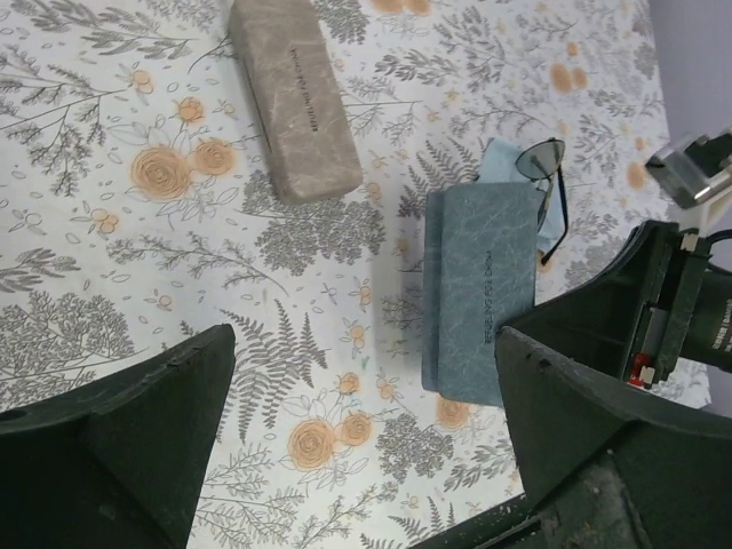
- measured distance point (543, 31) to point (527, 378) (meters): 0.58
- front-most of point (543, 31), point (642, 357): point (642, 357)
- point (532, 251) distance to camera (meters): 0.31
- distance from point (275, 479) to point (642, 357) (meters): 0.27
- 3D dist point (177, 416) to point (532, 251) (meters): 0.26
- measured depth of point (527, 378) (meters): 0.12
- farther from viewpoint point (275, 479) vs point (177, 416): point (275, 479)
